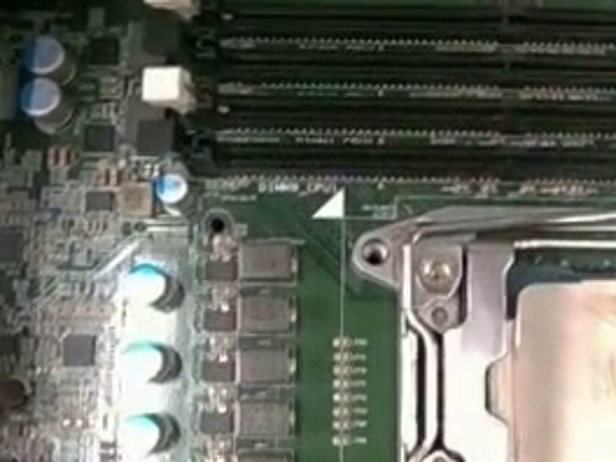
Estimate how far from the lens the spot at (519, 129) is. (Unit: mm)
It's roughly 191 mm from the lens.

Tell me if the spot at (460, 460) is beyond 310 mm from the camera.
no

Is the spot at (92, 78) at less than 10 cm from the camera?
no

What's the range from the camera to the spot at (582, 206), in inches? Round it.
The spot at (582, 206) sits about 7 in away.

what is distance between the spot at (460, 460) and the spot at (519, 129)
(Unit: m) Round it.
It's about 0.07 m.

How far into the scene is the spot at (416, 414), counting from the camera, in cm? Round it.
Approximately 18 cm.

